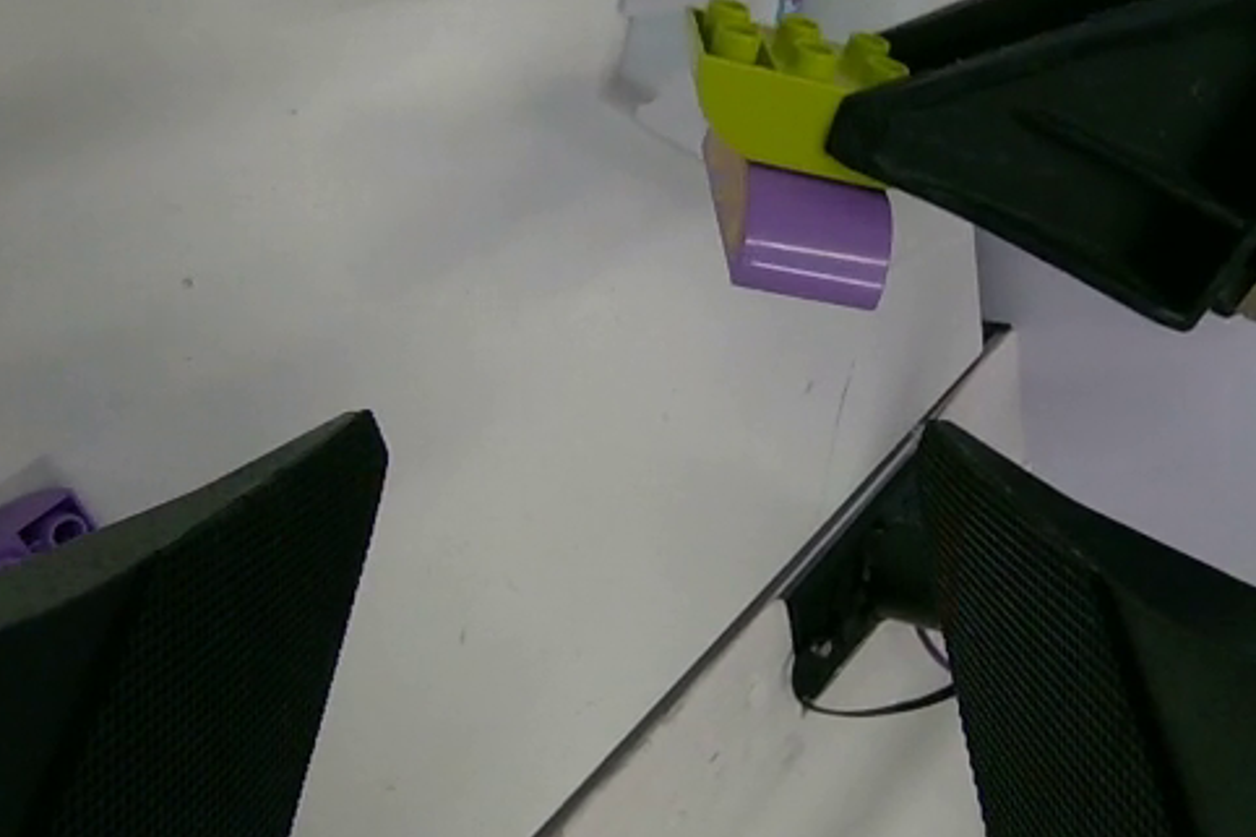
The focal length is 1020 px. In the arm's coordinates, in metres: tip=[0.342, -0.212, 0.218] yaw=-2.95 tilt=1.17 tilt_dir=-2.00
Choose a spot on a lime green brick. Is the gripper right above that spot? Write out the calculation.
Lime green brick: at (772, 82)
Spot straight below the gripper: (55, 357)
Gap right in the image ~ 0.052 m
Gap up in the image ~ 0.060 m
Image right, in the arm's axes = (cos(yaw), sin(yaw)) = (cos(-2.95), sin(-2.95)) = (-0.982, -0.190)
Image up, in the arm's axes = (-sin(yaw), cos(yaw)) = (0.190, -0.982)
Move = gap right * image right + gap up * image up = 0.052 * (-0.982, -0.190) + 0.060 * (0.190, -0.982) = (-0.040, -0.069) m
Target = tip + move = (0.342, -0.212) + (-0.040, -0.069) = (0.302, -0.281) m
Length of the move = sqrt((-0.040)**2 + (-0.069)**2) = 0.080 m
Lined up (within 0.02 m)? 0.080 >= 0.02, so no
